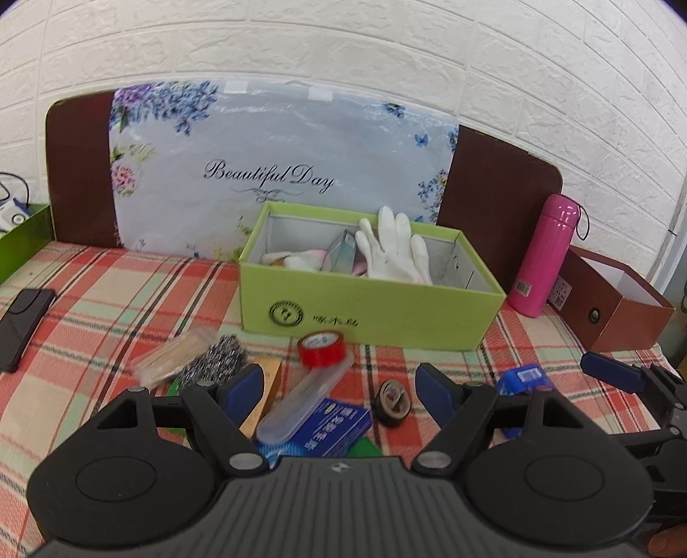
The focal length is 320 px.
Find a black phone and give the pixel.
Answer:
[22, 326]

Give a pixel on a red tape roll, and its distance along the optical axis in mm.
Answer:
(322, 348), 295 mm

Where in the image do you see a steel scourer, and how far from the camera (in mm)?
(213, 361), 224 mm

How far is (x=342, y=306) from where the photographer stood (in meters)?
0.32

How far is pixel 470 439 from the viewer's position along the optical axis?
0.219 ft

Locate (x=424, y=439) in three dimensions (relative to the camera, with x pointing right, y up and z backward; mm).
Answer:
(77, -137, -263)

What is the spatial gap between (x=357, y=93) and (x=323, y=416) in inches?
14.94

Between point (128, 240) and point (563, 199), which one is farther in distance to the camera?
point (128, 240)

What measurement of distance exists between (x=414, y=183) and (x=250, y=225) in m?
0.23

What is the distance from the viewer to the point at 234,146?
369mm

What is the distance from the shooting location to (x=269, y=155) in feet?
1.25

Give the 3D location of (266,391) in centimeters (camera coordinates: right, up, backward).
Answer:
(-5.9, -8.2, -24.6)

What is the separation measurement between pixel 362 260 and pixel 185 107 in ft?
1.04

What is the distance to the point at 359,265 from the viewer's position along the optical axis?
412 millimetres

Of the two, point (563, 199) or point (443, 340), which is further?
point (563, 199)

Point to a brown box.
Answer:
(618,301)

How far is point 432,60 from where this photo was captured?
0.34 metres

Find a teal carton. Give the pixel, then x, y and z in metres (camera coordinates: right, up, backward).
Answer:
(341, 256), at (0.003, 0.041, -0.374)

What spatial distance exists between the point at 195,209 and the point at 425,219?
1.085ft

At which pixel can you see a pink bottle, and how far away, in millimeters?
(548,253), 412 millimeters

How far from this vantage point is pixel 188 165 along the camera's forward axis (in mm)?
375

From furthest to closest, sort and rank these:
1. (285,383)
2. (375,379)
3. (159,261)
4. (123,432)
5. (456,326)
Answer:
(159,261), (456,326), (375,379), (285,383), (123,432)

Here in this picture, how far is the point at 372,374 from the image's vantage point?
12.60 inches
